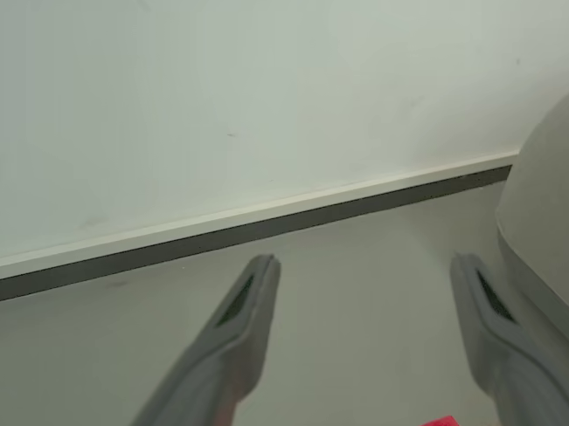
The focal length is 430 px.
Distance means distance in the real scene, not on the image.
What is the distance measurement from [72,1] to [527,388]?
1.747ft

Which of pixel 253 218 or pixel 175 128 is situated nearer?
pixel 175 128

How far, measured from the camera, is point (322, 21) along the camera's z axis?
21.46 inches

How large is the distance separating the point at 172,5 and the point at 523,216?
48.5cm

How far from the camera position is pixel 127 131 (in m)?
0.562

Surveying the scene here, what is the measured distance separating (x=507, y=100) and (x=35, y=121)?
0.706m

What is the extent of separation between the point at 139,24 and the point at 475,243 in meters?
0.590

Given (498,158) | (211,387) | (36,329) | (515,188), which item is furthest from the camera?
(498,158)

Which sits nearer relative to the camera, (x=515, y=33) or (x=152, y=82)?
(x=152, y=82)

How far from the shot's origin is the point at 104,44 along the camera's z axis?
19.62 inches

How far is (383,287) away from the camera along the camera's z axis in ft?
2.102

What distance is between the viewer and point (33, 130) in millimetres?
531

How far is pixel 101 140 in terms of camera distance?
55.9cm

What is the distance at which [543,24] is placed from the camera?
0.634 meters

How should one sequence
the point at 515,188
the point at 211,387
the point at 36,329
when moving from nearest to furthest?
the point at 211,387 < the point at 515,188 < the point at 36,329

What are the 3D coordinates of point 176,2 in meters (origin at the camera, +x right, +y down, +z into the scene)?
(-0.115, -0.230, 0.491)

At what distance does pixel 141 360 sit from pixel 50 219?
0.722ft

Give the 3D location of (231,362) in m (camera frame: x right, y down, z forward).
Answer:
(-0.010, 0.029, 0.082)

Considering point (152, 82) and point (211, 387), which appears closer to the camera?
point (211, 387)

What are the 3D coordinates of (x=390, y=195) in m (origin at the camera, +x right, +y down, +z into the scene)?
(0.194, -0.033, 0.758)

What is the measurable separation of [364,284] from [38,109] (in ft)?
1.560

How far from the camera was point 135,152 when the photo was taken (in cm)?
58.1

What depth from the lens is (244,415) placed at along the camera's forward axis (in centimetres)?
50.3
